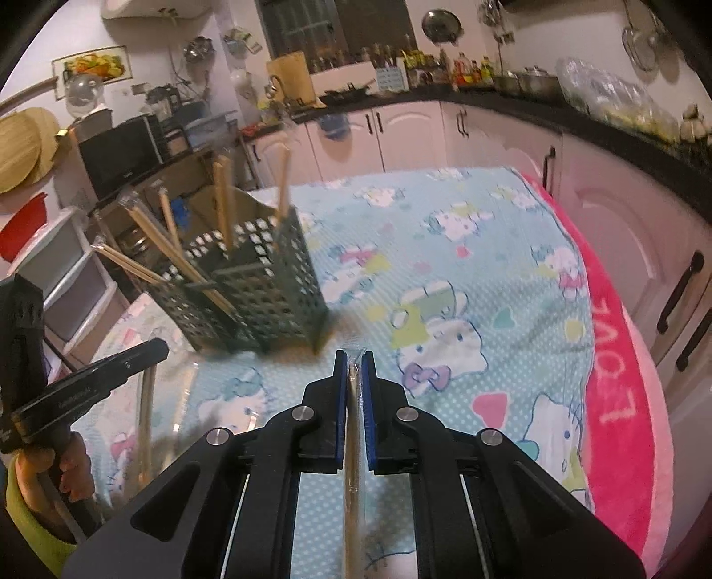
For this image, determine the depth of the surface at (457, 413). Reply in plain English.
Looking through the camera, the surface at (457, 413) is about 0.182m away.

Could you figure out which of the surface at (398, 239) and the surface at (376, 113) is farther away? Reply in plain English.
Between the surface at (398, 239) and the surface at (376, 113), the object deeper in the scene is the surface at (376, 113).

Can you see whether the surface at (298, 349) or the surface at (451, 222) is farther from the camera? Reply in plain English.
In terms of distance to the camera, between the surface at (298, 349) and the surface at (451, 222) the larger belongs to the surface at (451, 222).

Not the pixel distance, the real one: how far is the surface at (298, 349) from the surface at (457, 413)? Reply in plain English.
The surface at (298, 349) and the surface at (457, 413) sit about 0.161m from each other.

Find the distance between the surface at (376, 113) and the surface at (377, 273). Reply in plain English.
The vector from the surface at (376, 113) to the surface at (377, 273) has a length of 1.426m.

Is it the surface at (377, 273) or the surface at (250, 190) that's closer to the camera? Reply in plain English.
Comparing how far the surface at (377, 273) and the surface at (250, 190) are from the camera, the nearer is the surface at (377, 273).

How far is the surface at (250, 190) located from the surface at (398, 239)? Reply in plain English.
Straight-line distance, the surface at (250, 190) to the surface at (398, 239): 1.510m.

